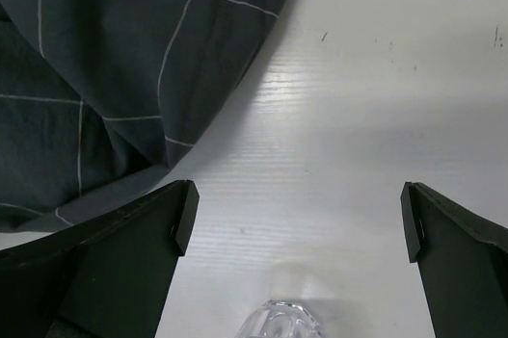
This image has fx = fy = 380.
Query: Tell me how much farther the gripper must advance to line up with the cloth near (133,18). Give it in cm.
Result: About 12.1 cm.
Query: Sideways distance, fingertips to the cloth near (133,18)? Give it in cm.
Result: Left: 10.3 cm.
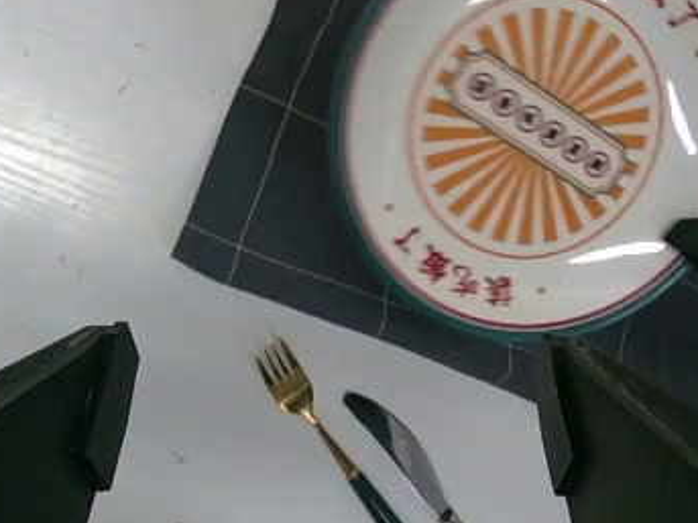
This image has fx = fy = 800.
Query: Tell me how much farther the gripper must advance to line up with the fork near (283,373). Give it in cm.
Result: About 17.2 cm.
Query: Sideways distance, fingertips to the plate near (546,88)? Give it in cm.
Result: Right: 8.9 cm.
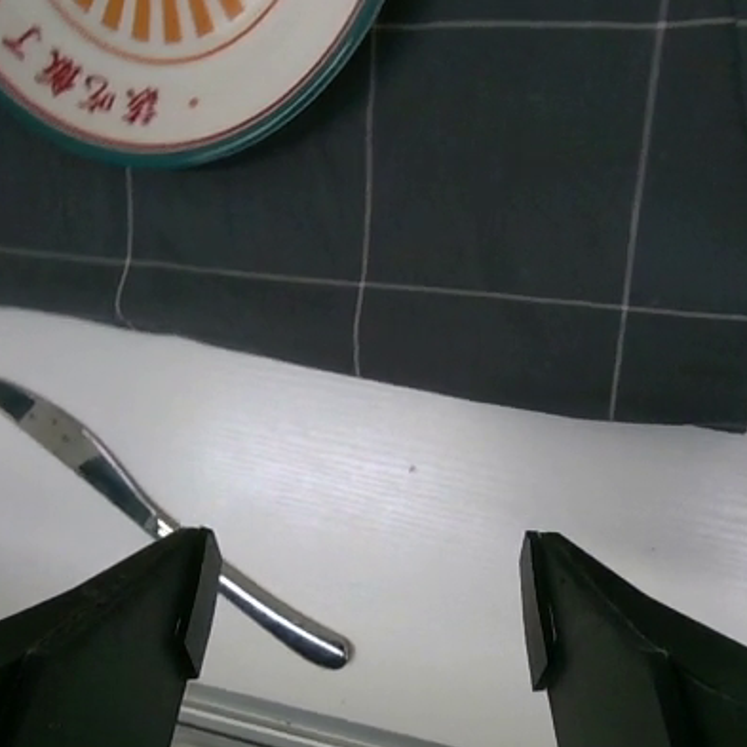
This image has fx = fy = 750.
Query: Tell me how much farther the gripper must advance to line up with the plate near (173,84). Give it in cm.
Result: About 19.9 cm.
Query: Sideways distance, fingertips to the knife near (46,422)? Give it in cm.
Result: Left: 16.0 cm.
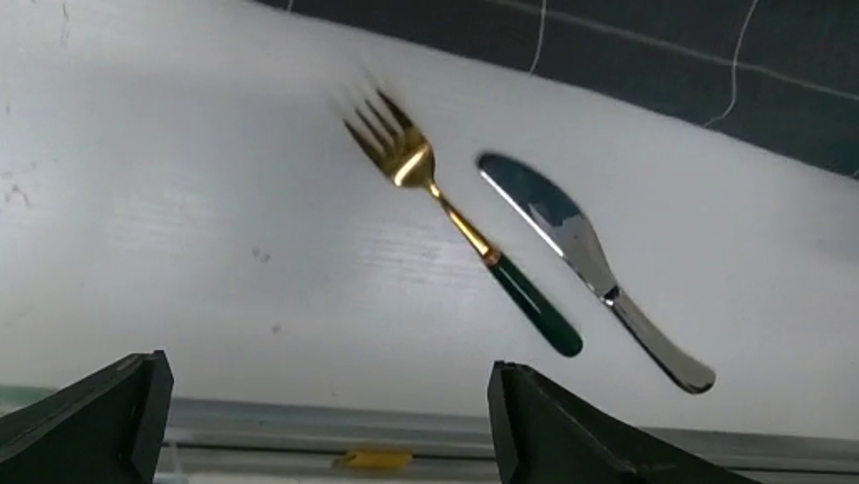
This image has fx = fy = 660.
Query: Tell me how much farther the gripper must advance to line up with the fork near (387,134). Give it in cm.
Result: About 15.1 cm.
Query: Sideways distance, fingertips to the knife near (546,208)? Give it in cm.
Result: Right: 9.8 cm.
